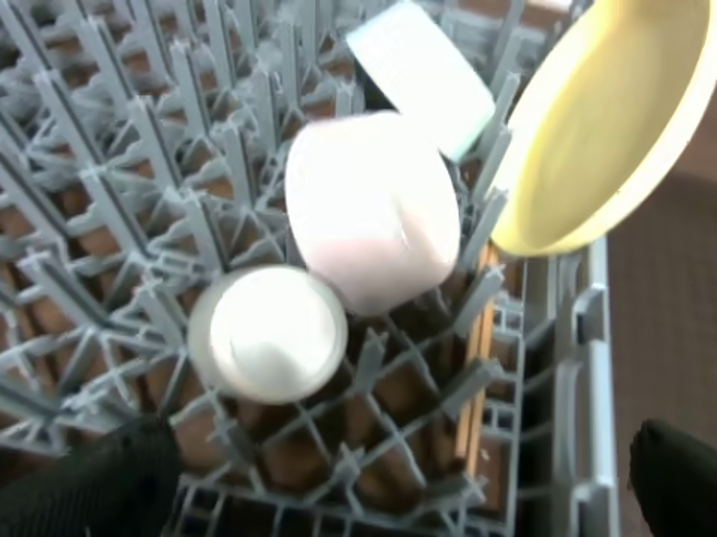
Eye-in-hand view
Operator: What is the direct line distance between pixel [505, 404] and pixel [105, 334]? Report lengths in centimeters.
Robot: ~24.0 centimeters
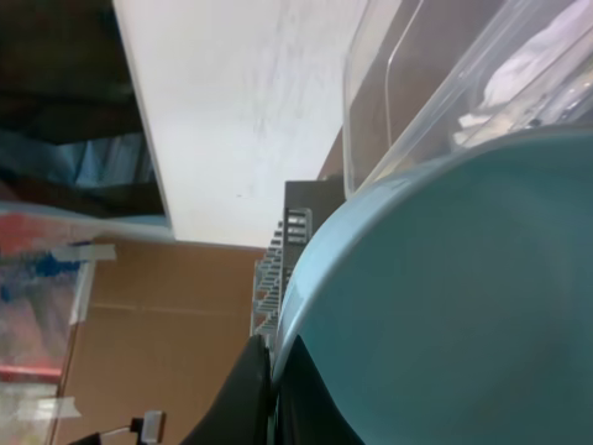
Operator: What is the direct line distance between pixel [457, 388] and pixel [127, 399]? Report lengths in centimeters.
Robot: ~114.9 centimeters
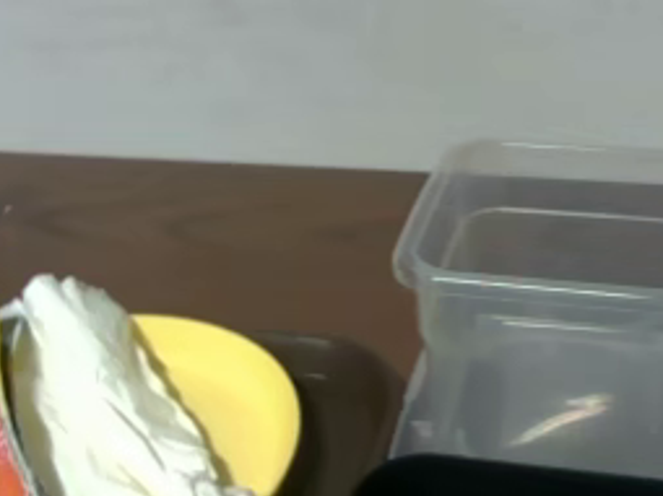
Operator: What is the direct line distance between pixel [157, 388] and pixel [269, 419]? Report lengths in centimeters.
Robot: ~5.1 centimeters
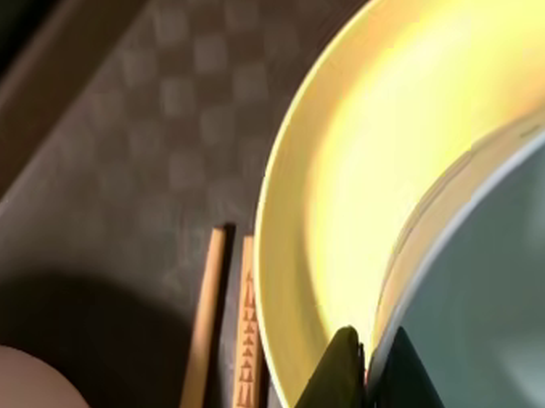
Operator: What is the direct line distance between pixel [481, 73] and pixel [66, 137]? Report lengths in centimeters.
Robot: ~13.9 centimeters
